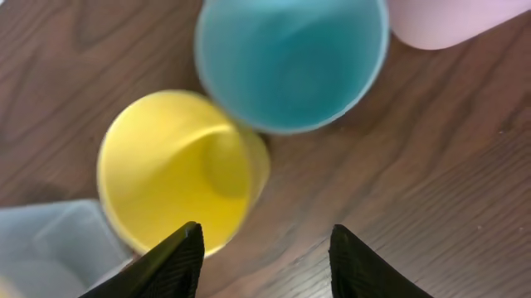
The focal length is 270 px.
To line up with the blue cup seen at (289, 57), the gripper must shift right.
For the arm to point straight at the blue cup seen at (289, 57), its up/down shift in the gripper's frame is 51 millimeters up.
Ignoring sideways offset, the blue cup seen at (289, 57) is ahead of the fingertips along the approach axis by 122 millimeters.
